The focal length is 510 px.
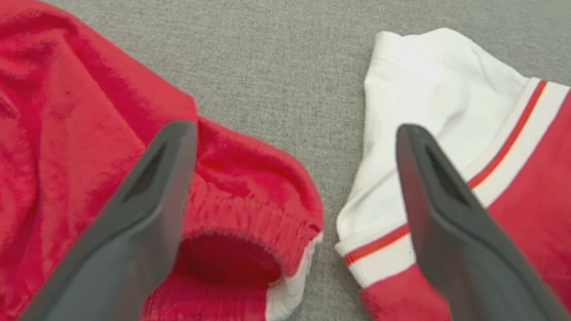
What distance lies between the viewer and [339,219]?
0.179 meters

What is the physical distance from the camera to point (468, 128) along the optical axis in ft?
0.752

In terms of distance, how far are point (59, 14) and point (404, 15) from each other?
210 mm

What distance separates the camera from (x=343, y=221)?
179 millimetres

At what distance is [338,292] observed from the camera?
17.3 centimetres

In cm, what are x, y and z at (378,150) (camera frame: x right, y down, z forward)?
(3.7, -0.4, 20.1)

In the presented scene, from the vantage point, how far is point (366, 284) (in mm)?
163

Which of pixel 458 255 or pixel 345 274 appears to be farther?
pixel 345 274

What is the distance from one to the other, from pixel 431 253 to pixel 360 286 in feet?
0.272

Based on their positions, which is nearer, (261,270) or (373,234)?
(261,270)

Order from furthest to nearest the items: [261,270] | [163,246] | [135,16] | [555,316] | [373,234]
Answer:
[135,16] > [373,234] > [261,270] > [163,246] > [555,316]

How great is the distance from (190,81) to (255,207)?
0.108 m

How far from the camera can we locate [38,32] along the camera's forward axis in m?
0.159

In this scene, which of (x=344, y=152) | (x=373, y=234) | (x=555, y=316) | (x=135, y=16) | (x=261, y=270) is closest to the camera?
(x=555, y=316)

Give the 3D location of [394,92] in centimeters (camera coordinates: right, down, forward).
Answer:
(5.0, -3.1, 22.8)

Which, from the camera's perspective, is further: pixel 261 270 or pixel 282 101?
pixel 282 101

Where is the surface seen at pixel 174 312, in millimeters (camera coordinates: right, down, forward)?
(-32, 44, 149)

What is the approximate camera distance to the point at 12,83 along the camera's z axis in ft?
0.511

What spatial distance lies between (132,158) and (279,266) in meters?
0.052

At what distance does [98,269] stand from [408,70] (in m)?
0.193

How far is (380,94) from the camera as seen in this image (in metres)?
0.226

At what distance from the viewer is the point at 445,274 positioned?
0.267 ft

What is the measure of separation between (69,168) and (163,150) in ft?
0.213
